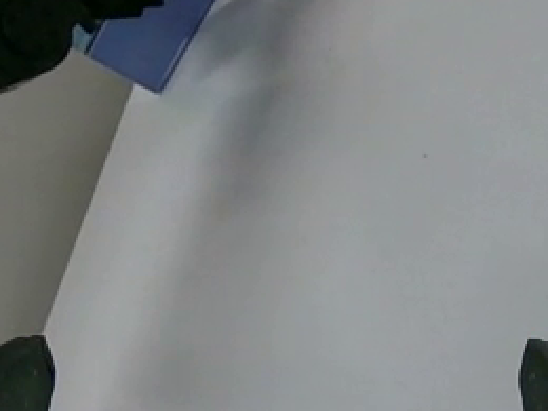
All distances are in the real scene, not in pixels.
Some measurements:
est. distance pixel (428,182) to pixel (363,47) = 146 millimetres.
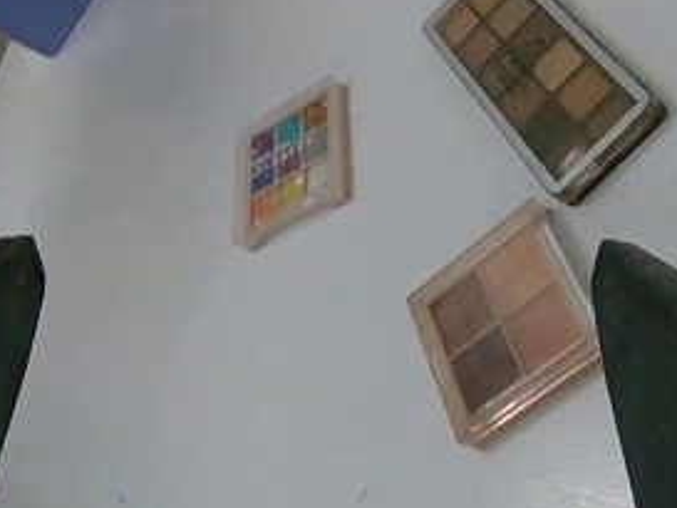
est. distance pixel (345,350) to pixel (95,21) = 442 millimetres.
